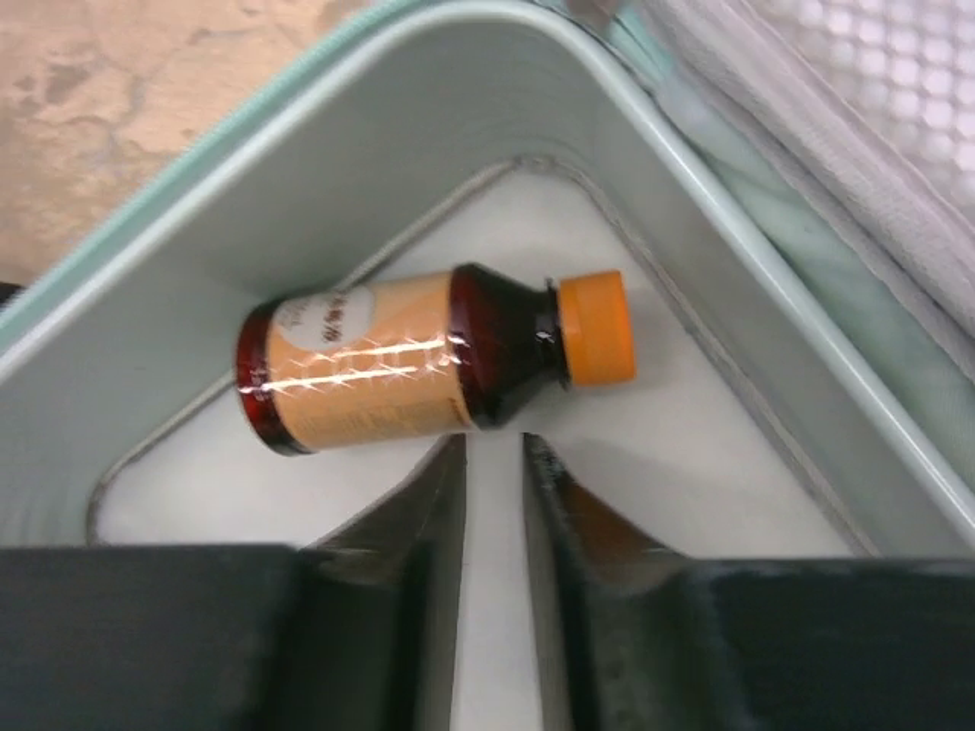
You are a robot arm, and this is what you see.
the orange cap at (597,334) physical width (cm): 1.6
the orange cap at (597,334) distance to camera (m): 0.141
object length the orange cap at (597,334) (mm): 26
